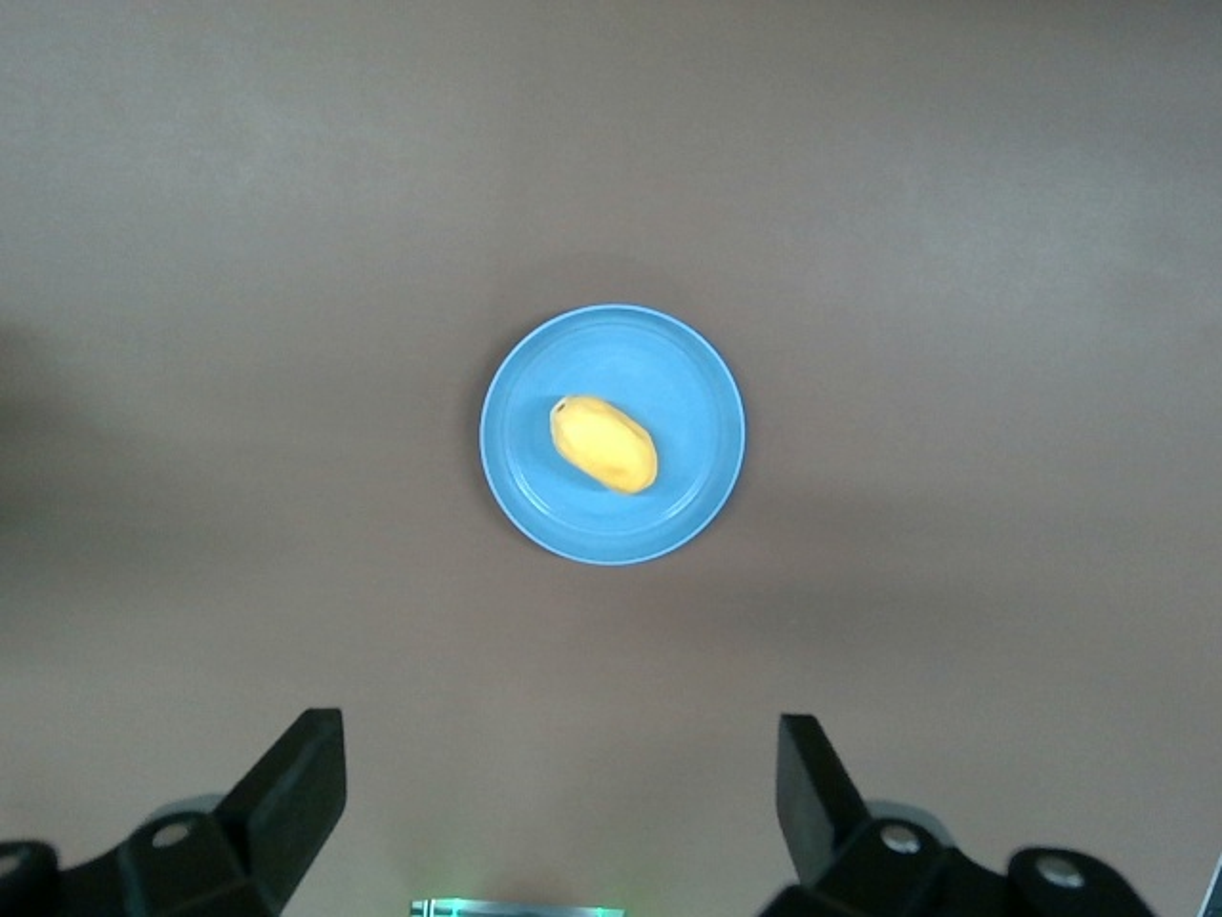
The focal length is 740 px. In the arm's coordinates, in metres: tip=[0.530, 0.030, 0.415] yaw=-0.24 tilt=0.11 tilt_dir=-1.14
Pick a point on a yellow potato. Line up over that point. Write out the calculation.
Yellow potato: pixel (596, 434)
Where the gripper would land: (560, 443)
Offset right in the picture ≈ 0.026 m
Offset up in the picture ≈ 0.007 m
Picture right, in the arm's axes = (cos(yaw), sin(yaw)) = (cos(-0.24), sin(-0.24)) = (0.971, -0.238)
Picture up, in the arm's axes = (-sin(yaw), cos(yaw)) = (0.238, 0.971)
Move = offset right × picture right + offset up × picture up = 0.026 × (0.971, -0.238) + 0.007 × (0.238, 0.971) = (0.027, 0.001) m
Goal = tip + move = (0.530, 0.030) + (0.027, 0.001) = (0.557, 0.031) m
Distance to move = √(0.027² + 0.001²) = 0.027 m
Lined up to begin with (within 0.02 m)? 0.027 ≥ 0.02, so no
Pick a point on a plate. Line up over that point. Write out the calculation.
Plate: pixel (625, 354)
Where the gripper would land: (560, 443)
Offset right in the picture ≈ 0.051 m
Offset up in the picture ≈ 0.060 m
Picture right, in the arm's axes = (cos(yaw), sin(yaw)) = (cos(-0.24), sin(-0.24)) = (0.971, -0.238)
Picture up, in the arm's axes = (-sin(yaw), cos(yaw)) = (0.238, 0.971)
Move = offset right × picture right + offset up × picture up = 0.051 × (0.971, -0.238) + 0.060 × (0.238, 0.971) = (0.064, 0.046) m
Goal = tip + move = (0.530, 0.030) + (0.064, 0.046) = (0.594, 0.076) m
Distance to move = √(0.064² + 0.046²) = 0.079 m
Lined up to begin with (within 0.02 m)? 0.079 ≥ 0.02, so no
